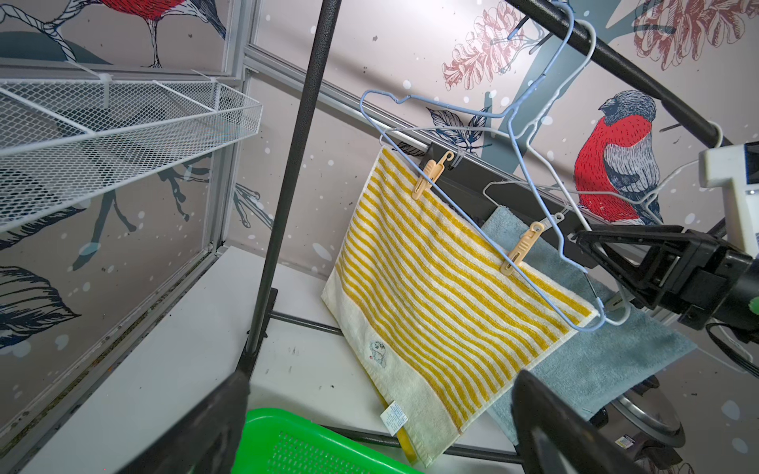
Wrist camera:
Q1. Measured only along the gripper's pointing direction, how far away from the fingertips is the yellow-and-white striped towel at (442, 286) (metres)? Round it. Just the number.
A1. 0.24

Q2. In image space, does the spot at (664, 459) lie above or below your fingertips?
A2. below

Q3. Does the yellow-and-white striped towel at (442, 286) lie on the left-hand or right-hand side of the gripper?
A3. right

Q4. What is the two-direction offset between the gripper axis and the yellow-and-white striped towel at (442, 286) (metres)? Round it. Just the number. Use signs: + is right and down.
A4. (0.09, 0.14)

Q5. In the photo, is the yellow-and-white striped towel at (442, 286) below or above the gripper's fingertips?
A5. above

